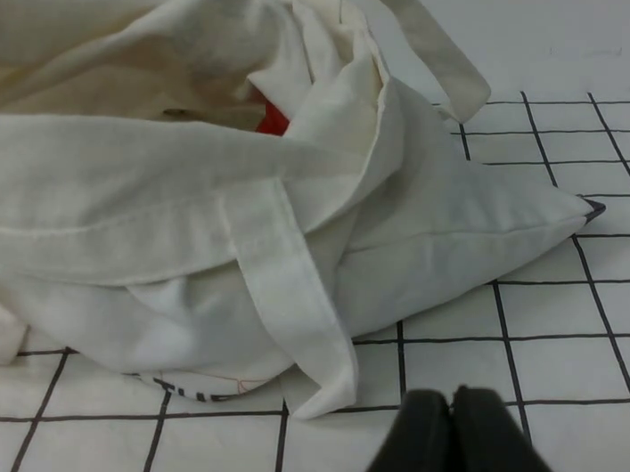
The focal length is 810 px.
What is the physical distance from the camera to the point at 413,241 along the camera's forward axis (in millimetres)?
340

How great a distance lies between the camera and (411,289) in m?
0.35

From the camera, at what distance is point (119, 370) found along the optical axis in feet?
1.08

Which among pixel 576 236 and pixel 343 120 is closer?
pixel 343 120

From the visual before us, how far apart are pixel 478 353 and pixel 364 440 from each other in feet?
0.23

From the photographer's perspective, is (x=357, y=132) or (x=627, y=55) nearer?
(x=357, y=132)

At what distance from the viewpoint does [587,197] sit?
1.439ft

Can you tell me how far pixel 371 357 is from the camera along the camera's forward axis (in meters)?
0.35

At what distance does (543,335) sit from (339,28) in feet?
0.54

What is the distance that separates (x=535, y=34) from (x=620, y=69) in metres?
0.07

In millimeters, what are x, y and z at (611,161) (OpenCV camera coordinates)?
(177, -45, 467)

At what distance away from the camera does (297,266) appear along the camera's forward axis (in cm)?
29.2

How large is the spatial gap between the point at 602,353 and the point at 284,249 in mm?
154

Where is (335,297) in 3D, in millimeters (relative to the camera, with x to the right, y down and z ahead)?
(8, 25, 329)

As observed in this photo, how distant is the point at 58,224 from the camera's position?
284 mm

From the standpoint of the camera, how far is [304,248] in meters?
0.29

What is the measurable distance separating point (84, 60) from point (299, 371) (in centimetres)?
15.4

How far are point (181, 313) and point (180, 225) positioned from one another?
0.103ft

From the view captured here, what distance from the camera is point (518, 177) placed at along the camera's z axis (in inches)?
16.40

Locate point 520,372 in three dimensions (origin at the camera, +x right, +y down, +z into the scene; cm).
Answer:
(8.8, 5.9, 34.1)
